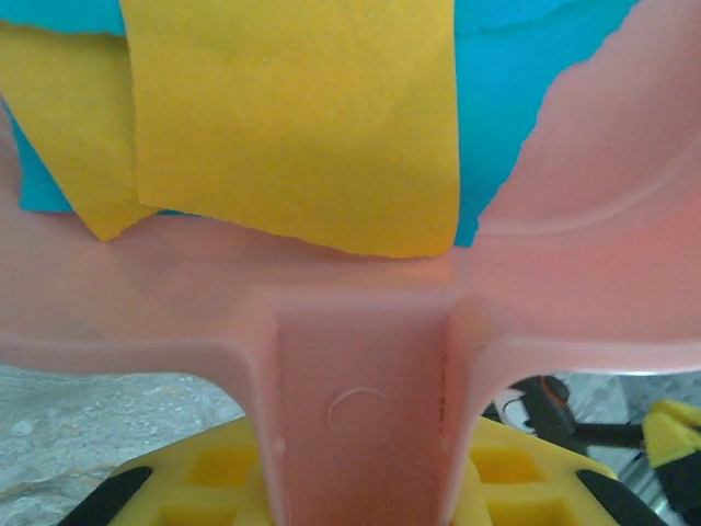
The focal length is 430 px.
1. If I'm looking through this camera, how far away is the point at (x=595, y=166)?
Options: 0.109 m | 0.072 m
0.072 m
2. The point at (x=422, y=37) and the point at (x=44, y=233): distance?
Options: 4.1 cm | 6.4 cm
6.4 cm
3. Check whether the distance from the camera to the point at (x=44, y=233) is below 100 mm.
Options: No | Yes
Yes
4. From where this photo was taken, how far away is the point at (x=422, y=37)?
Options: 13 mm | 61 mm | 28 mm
61 mm
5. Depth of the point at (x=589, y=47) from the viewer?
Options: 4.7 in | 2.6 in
2.6 in
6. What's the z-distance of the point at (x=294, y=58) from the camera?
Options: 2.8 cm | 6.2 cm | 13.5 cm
6.2 cm
